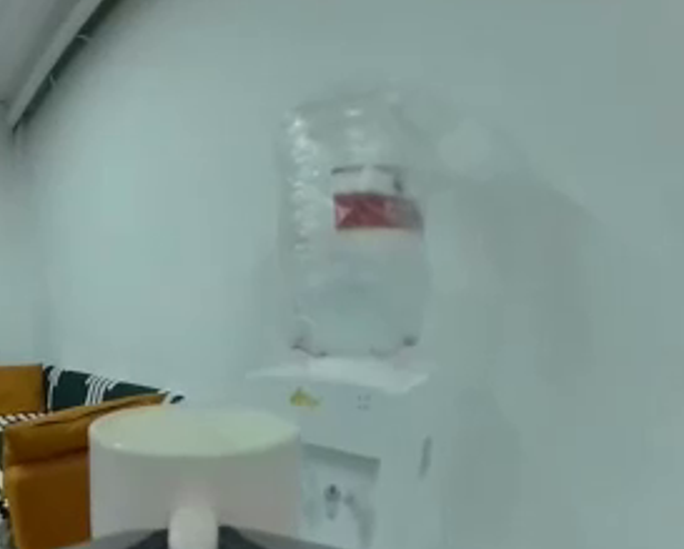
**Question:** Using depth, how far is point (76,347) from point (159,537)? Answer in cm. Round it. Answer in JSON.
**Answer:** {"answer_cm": 216}

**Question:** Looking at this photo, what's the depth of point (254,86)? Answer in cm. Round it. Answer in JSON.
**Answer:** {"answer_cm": 114}

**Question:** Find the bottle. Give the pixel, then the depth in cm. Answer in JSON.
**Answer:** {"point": [357, 244], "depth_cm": 61}

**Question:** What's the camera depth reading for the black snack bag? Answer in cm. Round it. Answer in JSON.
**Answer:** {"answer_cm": null}

